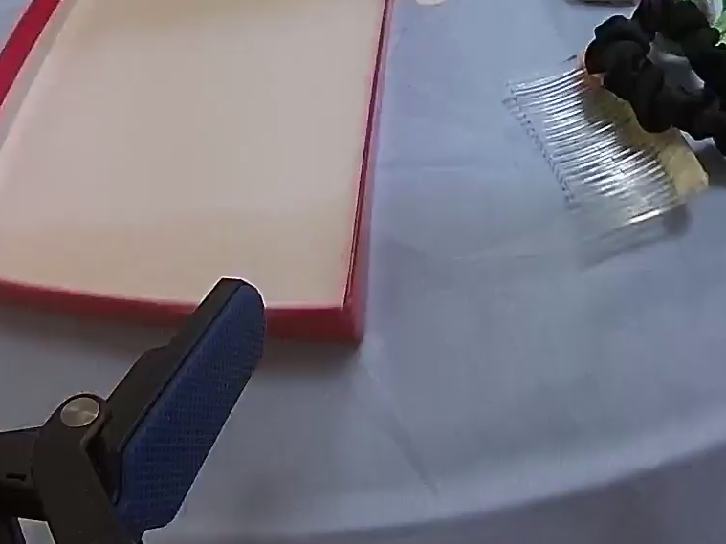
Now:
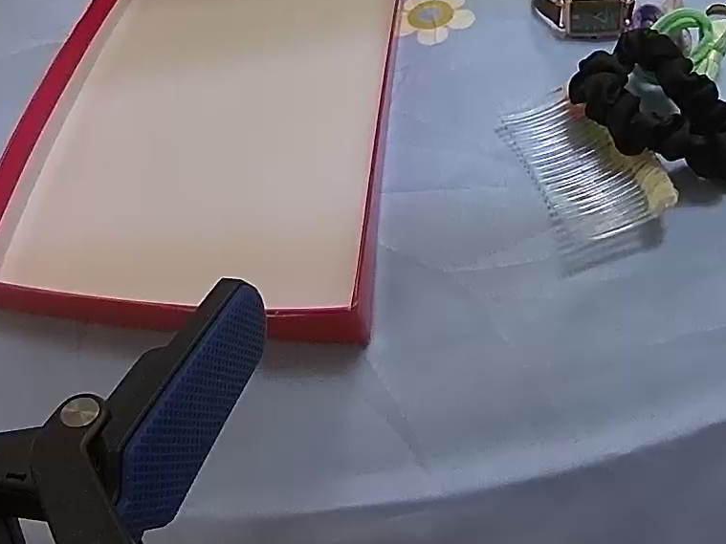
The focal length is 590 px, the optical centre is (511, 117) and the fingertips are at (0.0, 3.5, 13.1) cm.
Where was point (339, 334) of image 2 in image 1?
[329, 332]
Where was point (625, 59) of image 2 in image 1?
[646, 27]
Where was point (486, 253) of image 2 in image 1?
[494, 241]
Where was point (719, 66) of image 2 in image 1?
out of view
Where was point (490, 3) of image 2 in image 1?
out of view
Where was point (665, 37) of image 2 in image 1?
[690, 4]
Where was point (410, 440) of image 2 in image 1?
[413, 453]
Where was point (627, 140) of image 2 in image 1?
[652, 116]
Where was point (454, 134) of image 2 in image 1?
[457, 105]
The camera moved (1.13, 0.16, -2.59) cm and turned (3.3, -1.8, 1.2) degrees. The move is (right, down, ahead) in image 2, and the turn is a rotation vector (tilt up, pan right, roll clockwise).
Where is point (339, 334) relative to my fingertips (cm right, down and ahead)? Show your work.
Match in image 1: (329, 332)
Lens distortion: noticeable, but triangulation still works here
Without the rotation = (329, 332) rotated by (-3.3, 1.8, -1.2) degrees = (350, 373)
Shift in y = 373 - 334 = 39 px
Pixels from centre = 373 - 117 = 256 px
Depth = (focal length * move down - pixels from centre * move ahead) / shift = (590 * 0.16 - 256 * (-2.59)) / 39 = (94.4 - (-663.04)) / 39 = 757.44 / 39 = 19.4 cm
Right of the camera: about -6.1 cm
Down from the camera: about 7.7 cm
Offset = (right, down, depth) - fingertips = (-6.1, 7.7, 19.4) - (0.0, 3.5, 13.1) = (-6.1, 4.2, 6.3) cm
Between the fingers? no
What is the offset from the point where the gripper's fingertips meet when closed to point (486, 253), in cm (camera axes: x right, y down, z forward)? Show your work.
Match in image 1: (494, 241)
Lens distortion: small
Without the rotation = (494, 241) rotated by (-3.3, 1.8, -1.2) degrees = (515, 277)
Shift in x = 515 - 486 = 29 px
Pixels from centre = 515 - 511 = 4 px
Depth = (focal length * move right - pixels from centre * move ahead) / shift = (590 * 1.13 - 4 * (-2.59)) / 29 = (666.7 - (-10.36)) / 29 = 677.06 / 29 = 23.3 cm
Right of the camera = (x - centre x) * depth / focal length = (486 - 511) * 23.3 / 590 = -1.0 cm
Down from the camera = (y - centre y) * depth / focal length = (253 - 117) * 23.3 / 590 = 5.4 cm
Offset = (right, down, depth) - fingertips = (-1.0, 5.4, 23.3) - (0.0, 3.5, 13.1) = (-1.0, 1.9, 10.2) cm
Between the fingers? no
